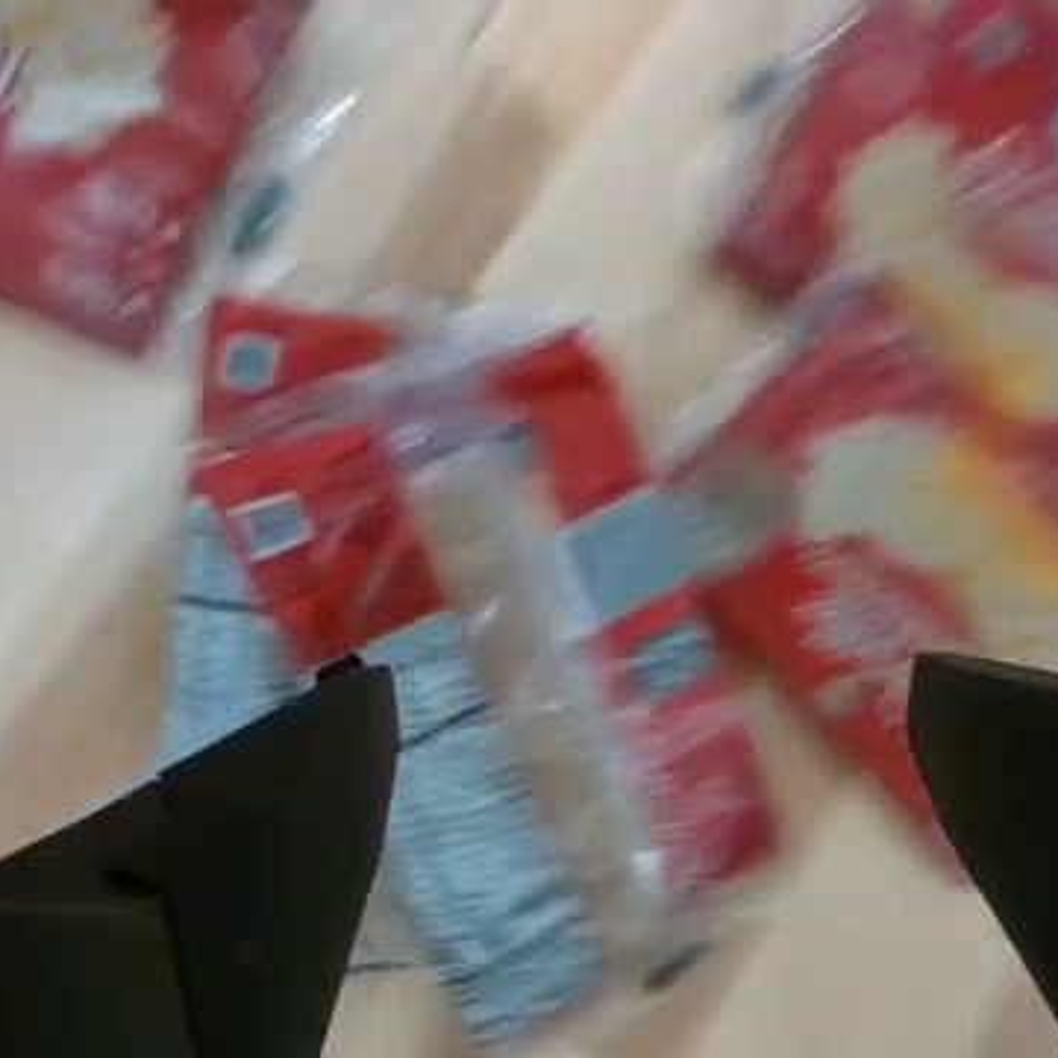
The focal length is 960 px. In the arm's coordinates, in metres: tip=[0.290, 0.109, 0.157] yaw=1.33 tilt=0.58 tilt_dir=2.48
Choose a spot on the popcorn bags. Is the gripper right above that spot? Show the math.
Popcorn bags: pixel (471, 630)
Where the gripper would land: (458, 704)
Offset right in the picture ≈ 0.002 m
Offset up in the picture ≈ 0.020 m
Picture right, in the arm's axes = (cos(yaw), sin(yaw)) = (cos(1.33), sin(1.33)) = (0.238, 0.971)
Picture up, in the arm's axes = (-sin(yaw), cos(yaw)) = (-0.971, 0.238)
Move = offset right · picture right + offset up · picture up = 0.002 · (0.238, 0.971) + 0.020 · (-0.971, 0.238) = (-0.019, 0.007) m
New position = tip + move = (0.290, 0.109) + (-0.019, 0.007) = (0.271, 0.116) m
Distance to move = √((-0.019)² + 0.007²) = 0.02025 m
Lined up (within 0.02 m)? 0.02025 ≥ 0.02, so no
